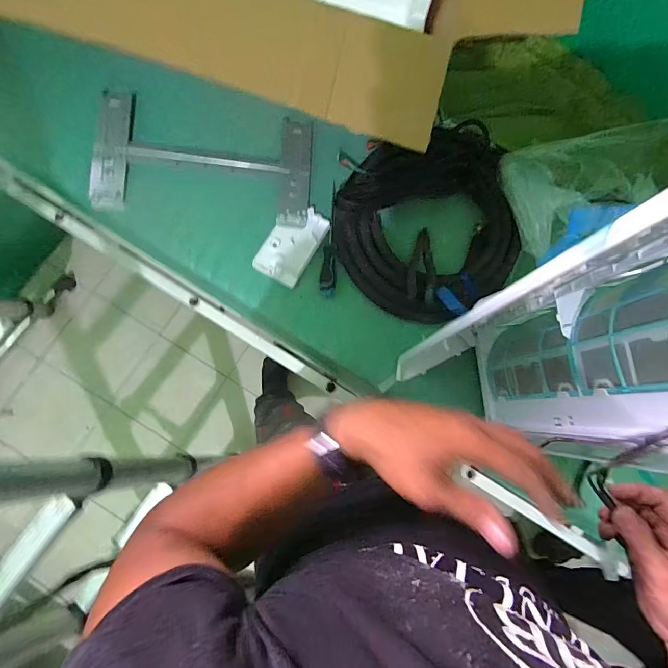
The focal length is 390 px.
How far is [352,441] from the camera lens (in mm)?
312

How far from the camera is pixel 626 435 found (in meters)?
0.443

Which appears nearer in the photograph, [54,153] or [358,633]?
[358,633]

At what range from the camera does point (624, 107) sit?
866 mm

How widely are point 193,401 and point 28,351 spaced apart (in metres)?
0.581

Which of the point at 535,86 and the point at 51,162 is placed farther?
the point at 535,86

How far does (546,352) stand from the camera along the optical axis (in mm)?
593

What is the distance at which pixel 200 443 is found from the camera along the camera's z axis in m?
1.367

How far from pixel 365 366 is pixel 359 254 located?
0.750 ft

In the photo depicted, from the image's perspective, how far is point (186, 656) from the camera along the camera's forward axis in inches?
7.15

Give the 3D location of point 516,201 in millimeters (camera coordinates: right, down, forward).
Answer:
(367, -267, 779)

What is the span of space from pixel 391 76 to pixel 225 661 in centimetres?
69.6

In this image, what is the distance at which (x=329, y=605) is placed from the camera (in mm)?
221

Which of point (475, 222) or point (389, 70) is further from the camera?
point (475, 222)

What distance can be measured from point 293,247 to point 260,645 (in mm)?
690

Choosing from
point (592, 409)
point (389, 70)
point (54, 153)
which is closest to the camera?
point (592, 409)

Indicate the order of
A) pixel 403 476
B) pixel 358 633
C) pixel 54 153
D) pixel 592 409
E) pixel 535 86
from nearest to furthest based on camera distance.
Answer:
pixel 358 633 < pixel 403 476 < pixel 592 409 < pixel 54 153 < pixel 535 86

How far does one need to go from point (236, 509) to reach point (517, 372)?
54.3 centimetres

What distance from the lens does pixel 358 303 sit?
0.787 meters

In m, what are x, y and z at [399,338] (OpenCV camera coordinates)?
(0.131, 0.009, 0.778)

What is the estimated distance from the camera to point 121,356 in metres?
1.378

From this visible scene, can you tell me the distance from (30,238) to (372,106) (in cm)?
131.9

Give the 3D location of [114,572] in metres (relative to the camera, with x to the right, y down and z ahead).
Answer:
(-0.176, 0.192, 0.311)
